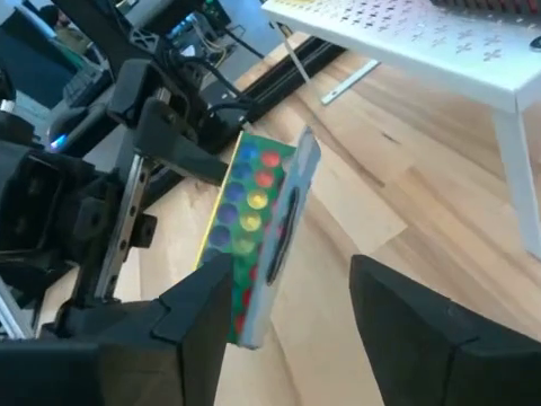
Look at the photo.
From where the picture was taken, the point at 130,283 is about 0.451 m away.
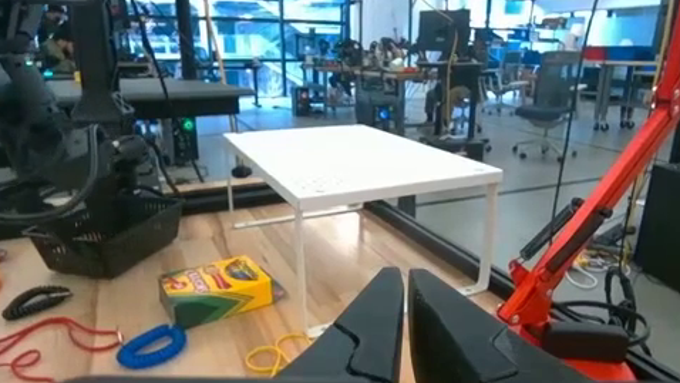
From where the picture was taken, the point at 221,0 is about 3.894 m away.
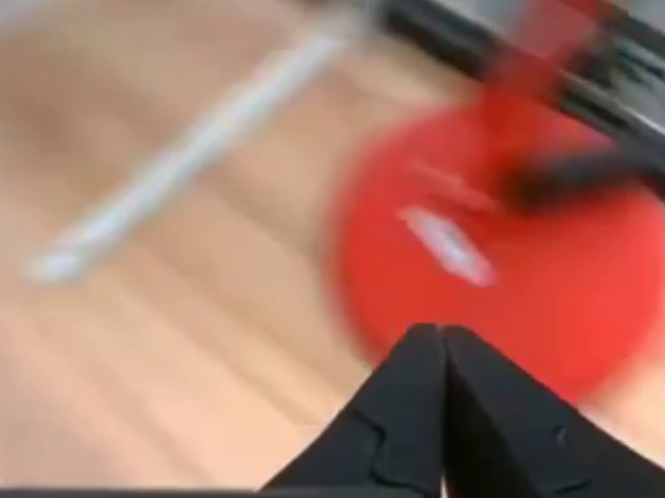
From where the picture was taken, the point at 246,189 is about 0.328 m away.
